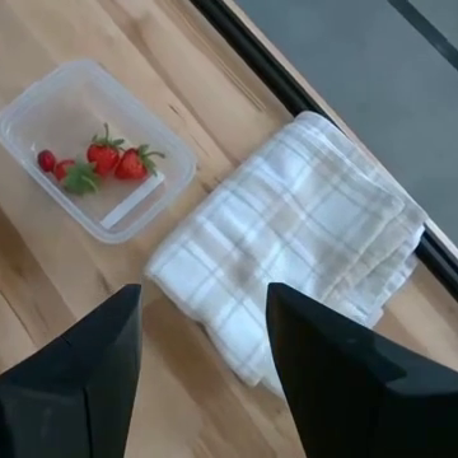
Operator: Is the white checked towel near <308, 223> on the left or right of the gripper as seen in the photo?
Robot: Right
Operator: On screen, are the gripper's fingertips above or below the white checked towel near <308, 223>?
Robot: Below
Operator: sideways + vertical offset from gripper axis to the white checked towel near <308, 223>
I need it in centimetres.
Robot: Right by 12.2 cm, down by 8.1 cm
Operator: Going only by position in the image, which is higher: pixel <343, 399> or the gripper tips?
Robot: The gripper tips
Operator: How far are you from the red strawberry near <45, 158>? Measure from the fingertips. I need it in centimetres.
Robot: 35.2 cm
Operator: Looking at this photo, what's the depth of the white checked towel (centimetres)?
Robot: 40.7 cm
